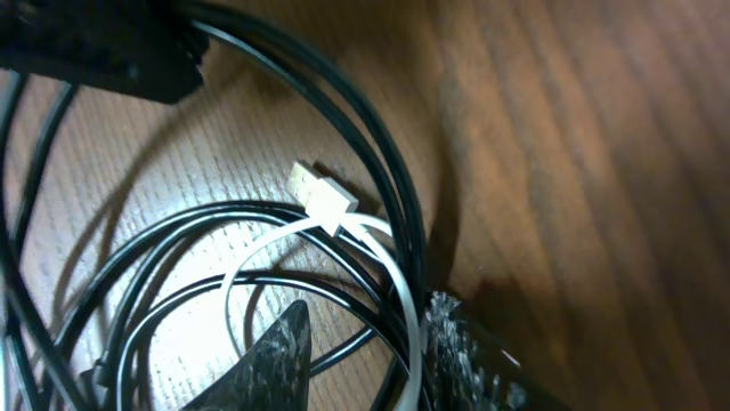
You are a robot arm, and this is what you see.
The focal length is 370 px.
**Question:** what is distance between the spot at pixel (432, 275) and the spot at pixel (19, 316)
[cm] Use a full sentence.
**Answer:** The actual distance between the spot at pixel (432, 275) and the spot at pixel (19, 316) is close to 13.6 cm.

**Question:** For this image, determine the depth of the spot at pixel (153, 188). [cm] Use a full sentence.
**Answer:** The z-distance from the camera to the spot at pixel (153, 188) is 13.5 cm.

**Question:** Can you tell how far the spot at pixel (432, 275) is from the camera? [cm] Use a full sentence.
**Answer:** The distance between the camera and the spot at pixel (432, 275) comes out to 12.1 cm.

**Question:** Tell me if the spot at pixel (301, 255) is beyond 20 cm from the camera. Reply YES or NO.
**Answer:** NO.

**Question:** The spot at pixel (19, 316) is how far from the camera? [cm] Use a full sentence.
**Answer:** The picture puts the spot at pixel (19, 316) at a depth of 12.0 cm.

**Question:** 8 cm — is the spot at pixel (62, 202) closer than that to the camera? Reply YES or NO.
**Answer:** NO.

